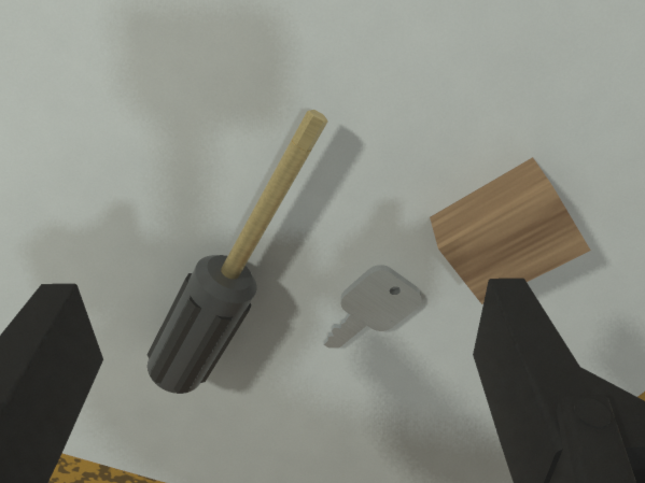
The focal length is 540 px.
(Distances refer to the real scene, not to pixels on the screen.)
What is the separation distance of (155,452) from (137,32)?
19.6 centimetres

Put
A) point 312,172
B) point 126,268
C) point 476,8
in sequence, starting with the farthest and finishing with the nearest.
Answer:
point 126,268
point 312,172
point 476,8

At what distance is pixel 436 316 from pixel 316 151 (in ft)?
0.271

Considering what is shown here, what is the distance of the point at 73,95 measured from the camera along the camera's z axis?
6.16 inches

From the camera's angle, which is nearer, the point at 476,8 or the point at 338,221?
the point at 476,8

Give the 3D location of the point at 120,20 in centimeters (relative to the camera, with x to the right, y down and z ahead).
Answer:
(-5.5, -6.0, 14.4)

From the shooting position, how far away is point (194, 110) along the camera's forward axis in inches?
6.24

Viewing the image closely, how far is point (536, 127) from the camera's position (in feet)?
0.523

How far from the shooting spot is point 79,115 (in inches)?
6.31

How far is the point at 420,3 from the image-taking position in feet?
0.460

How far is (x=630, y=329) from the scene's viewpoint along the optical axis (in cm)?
20.6

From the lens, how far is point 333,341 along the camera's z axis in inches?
8.23

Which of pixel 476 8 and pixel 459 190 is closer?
pixel 476 8

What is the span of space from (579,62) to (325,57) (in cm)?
7.1

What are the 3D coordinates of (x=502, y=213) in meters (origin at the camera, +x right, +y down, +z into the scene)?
(0.053, -0.008, 0.156)

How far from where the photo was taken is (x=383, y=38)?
0.477 ft

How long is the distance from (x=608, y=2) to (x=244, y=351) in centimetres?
17.0

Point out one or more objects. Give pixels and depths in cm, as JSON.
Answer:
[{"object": "block", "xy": [507, 230], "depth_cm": 15.9}, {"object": "key", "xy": [374, 303], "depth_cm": 19.7}, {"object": "screwdriver", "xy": [223, 284], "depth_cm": 17.2}]
